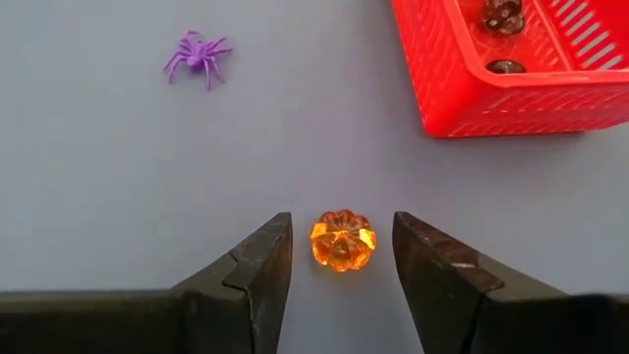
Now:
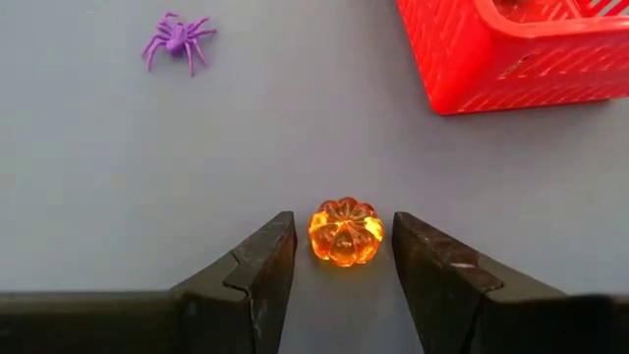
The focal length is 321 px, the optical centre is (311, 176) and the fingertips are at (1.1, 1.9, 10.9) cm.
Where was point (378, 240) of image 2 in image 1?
[371, 249]
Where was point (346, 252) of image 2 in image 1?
[342, 258]
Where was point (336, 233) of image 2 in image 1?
[334, 241]
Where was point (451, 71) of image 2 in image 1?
[443, 102]
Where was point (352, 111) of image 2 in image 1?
[353, 129]
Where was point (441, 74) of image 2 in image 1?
[434, 103]
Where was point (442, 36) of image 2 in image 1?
[436, 72]
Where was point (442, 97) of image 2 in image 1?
[435, 123]
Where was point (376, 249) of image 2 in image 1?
[369, 257]
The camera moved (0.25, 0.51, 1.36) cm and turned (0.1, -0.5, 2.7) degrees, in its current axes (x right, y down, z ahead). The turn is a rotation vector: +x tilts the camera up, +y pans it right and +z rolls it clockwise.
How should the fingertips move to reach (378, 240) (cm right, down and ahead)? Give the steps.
In image 1: (371, 249)
Lens distortion: small
With the camera's turn undone = (371, 249) rotated by (-0.1, 0.5, -2.7) degrees = (377, 247)
Parallax in y = 247 - 240 = 7 px, too small to triangulate
Depth: about 10.0 cm
Right of the camera = (x - centre x) * depth / focal length = (378 - 311) * 10.0 / 321 = 2.1 cm
Down from the camera = (y - centre y) * depth / focal length = (240 - 176) * 10.0 / 321 = 2.0 cm
Offset = (right, down, depth) - fingertips = (2.1, 2.0, 10.0) - (1.1, 1.9, 10.9) = (1.0, 0.1, -0.9) cm
Between the fingers? yes
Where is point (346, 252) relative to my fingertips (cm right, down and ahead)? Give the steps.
In image 1: (342, 258)
Lens distortion: small
With the camera's turn undone = (342, 258) rotated by (-0.1, 0.5, -2.7) degrees = (349, 257)
Parallax in y = 257 - 252 = 5 px, too small to triangulate
Depth: about 9.8 cm
Right of the camera = (x - centre x) * depth / focal length = (346 - 311) * 9.8 / 321 = 1.1 cm
Down from the camera = (y - centre y) * depth / focal length = (252 - 176) * 9.8 / 321 = 2.3 cm
Offset = (right, down, depth) - fingertips = (1.1, 2.3, 9.8) - (1.1, 1.9, 10.9) = (0.0, 0.4, -1.1) cm
Between the fingers? yes
